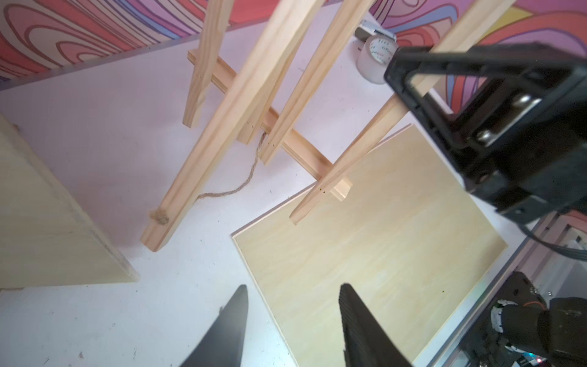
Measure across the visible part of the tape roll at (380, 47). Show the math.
True span ≈ 10.6 cm
Edge pixels: (367, 79), (383, 36)
Apparent span = √((383 - 367)² + (79 - 36)²) = 46 px
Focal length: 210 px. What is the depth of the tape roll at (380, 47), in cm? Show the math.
Depth = focal length · true span / apparent span = 210 · 10.6 / 46 = 48.4 cm
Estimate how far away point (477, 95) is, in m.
0.14
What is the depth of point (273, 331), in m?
0.30
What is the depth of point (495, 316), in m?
0.35
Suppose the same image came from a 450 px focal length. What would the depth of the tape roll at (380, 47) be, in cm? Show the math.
Depth = focal length · true span / apparent span = 450 · 10.6 / 46 = 103.7 cm
